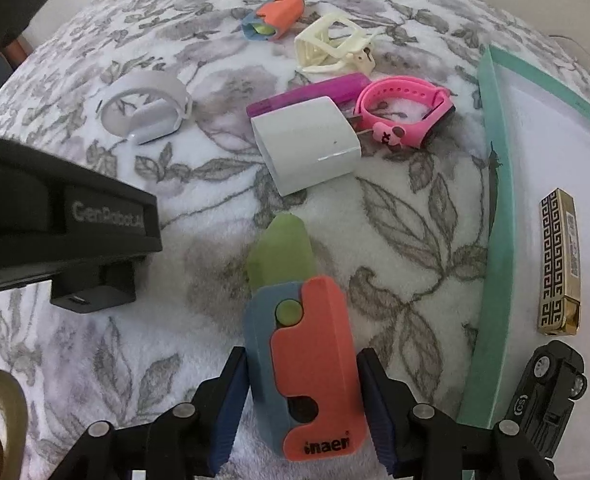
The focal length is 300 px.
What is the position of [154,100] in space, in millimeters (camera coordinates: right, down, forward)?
(-108, -112, 194)

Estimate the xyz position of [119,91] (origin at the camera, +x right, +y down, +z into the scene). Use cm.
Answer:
(-10.2, -9.1, 13.6)

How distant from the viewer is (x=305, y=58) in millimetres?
179

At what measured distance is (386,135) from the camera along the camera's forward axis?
14.8 cm

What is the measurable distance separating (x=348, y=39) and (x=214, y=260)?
170 millimetres

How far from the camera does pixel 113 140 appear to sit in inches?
7.15

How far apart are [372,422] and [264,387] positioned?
0.126ft

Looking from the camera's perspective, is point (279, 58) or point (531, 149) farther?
point (279, 58)

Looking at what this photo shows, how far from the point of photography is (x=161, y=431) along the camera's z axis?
0.059 meters

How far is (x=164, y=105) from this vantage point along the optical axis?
16.7cm

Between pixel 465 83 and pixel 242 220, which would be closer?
pixel 242 220

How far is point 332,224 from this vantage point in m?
0.143

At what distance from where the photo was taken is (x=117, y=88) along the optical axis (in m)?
0.137

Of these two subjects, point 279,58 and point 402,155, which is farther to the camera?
point 279,58

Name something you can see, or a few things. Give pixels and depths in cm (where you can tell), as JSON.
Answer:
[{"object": "patterned gold lighter", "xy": [559, 265]}, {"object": "purple lighter", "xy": [310, 91], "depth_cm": 16.8}, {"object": "orange-and-blue toy knife", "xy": [306, 372], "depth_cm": 9.2}, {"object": "black toy car", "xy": [544, 399]}, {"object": "pink watch", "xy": [406, 110], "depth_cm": 17.0}, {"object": "teal-rimmed white tray", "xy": [494, 187], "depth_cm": 13.3}]

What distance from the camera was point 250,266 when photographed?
0.126 meters

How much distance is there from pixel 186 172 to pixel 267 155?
0.057 meters

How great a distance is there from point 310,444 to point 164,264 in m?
0.109
